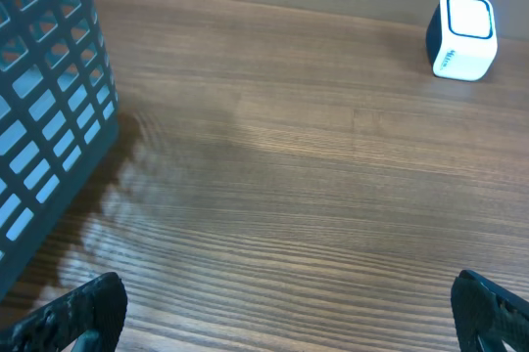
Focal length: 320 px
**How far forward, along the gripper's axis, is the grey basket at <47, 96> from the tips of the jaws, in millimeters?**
182

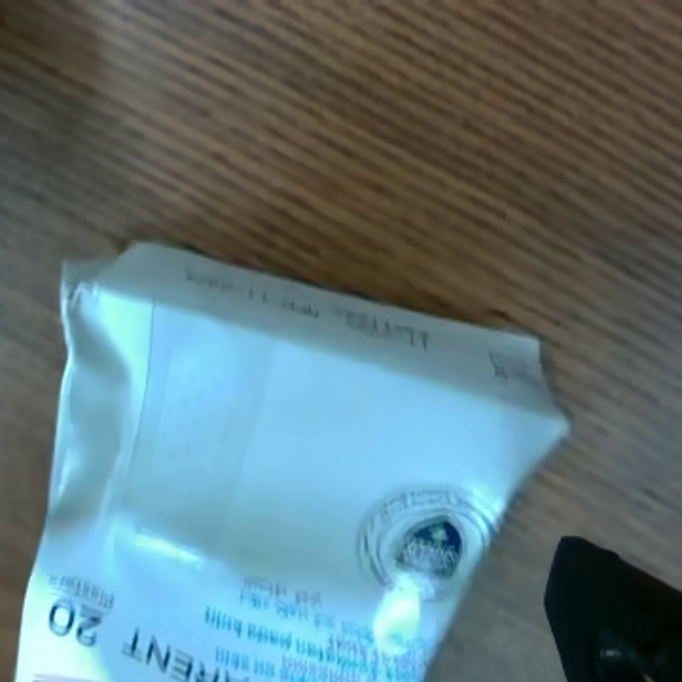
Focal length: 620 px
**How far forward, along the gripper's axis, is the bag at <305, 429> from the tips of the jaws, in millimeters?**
11

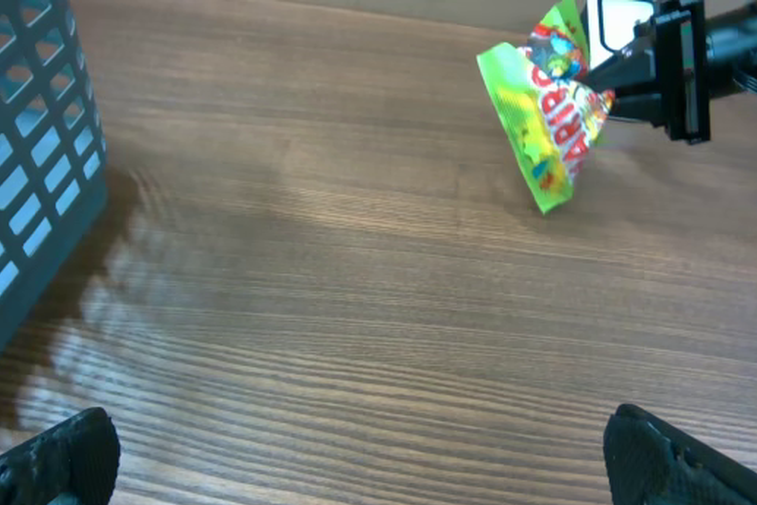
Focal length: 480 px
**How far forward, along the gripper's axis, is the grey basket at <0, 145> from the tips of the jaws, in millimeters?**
180

